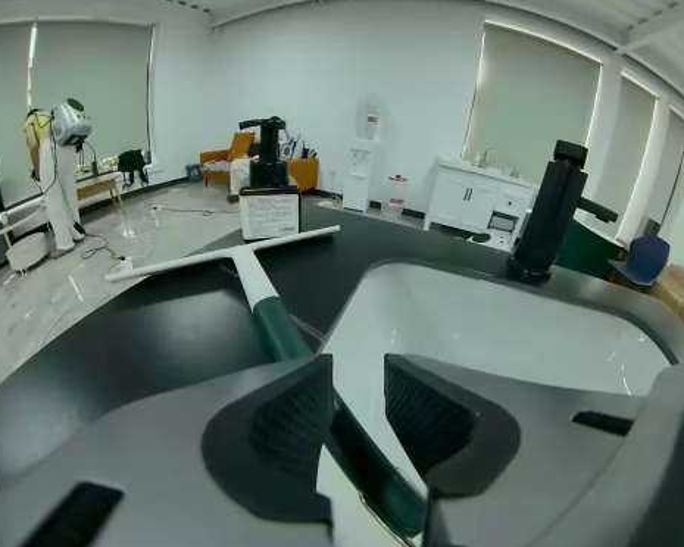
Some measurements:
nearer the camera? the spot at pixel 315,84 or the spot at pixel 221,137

spot at pixel 315,84

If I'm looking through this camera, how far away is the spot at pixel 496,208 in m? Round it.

1.9

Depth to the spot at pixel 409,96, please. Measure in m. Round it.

2.0

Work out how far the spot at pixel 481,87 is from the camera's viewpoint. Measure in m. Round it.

1.7

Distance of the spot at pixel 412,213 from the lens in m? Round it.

2.7

